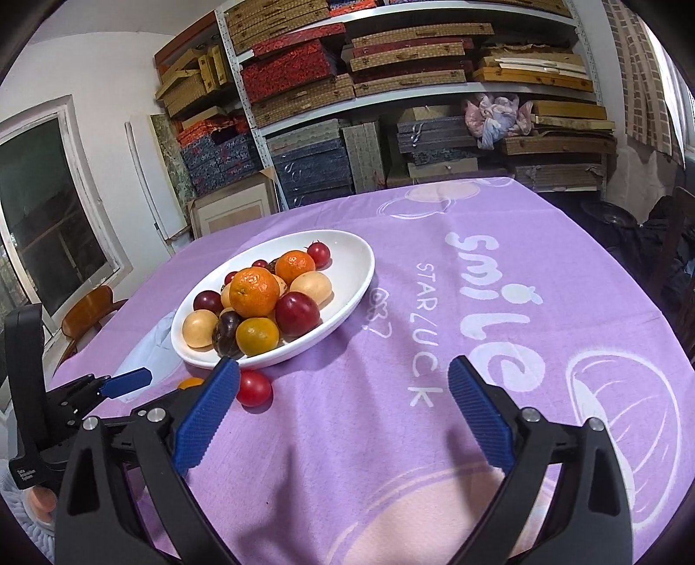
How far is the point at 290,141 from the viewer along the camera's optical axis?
1.24 metres

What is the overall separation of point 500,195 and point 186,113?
1862mm

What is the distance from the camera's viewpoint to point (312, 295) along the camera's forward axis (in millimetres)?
267

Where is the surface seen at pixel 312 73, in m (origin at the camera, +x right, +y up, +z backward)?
(-0.135, 0.949, -0.907)

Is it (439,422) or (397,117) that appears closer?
(439,422)

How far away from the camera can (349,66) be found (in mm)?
948

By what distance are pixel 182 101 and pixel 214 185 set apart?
2.119 feet

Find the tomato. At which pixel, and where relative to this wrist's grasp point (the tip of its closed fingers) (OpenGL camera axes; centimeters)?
(254, 388), offset (-7.1, -4.4, -6.3)

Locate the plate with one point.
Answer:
(361,265)

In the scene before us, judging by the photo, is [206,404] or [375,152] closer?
[206,404]

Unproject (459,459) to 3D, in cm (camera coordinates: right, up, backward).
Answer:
(7.1, -10.6, -12.6)

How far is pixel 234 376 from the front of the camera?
103 mm

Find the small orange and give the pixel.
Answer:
(190, 383)

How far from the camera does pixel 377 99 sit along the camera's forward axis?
1.01m

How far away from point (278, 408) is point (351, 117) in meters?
1.40

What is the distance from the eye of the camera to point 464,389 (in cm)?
9.4

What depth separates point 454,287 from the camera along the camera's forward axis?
0.855 feet

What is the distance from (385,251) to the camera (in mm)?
355

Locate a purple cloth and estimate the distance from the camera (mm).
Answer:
(500, 304), 222 mm

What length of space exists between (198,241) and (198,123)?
1.15m

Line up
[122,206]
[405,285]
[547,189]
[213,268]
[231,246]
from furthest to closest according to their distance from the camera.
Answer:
[122,206]
[547,189]
[231,246]
[213,268]
[405,285]
